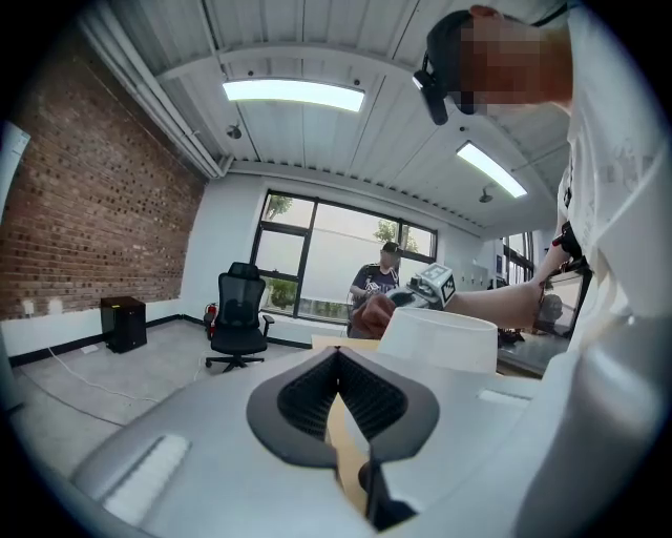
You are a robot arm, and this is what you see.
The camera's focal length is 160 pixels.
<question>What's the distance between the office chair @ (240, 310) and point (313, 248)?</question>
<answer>Approx. 5.2 ft.</answer>
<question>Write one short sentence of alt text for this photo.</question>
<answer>A fisheye view past a gripper's dark jaws shows people in a bright room with a brick wall and large windows.</answer>
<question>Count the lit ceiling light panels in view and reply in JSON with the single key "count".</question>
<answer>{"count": 2}</answer>
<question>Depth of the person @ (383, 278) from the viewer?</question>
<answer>Approx. 5.2 ft.</answer>
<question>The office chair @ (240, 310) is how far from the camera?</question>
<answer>Approx. 5.1 ft.</answer>
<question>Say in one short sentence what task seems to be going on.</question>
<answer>Someone wearing a cap and a head-mounted device seems to be using hand-held grippers to handle objects, perhaps to record a demonstration.</answer>
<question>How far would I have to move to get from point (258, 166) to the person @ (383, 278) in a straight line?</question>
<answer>Approx. 8.9 ft.</answer>
